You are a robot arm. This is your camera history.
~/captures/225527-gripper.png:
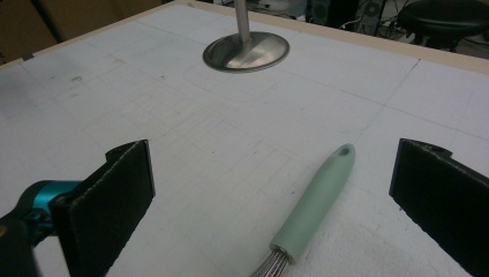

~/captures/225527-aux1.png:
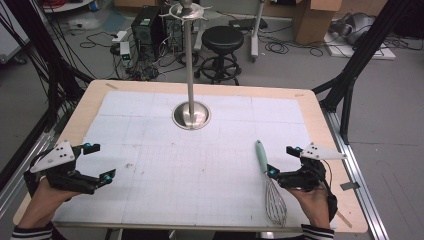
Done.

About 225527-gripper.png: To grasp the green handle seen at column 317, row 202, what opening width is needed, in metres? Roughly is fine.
0.02
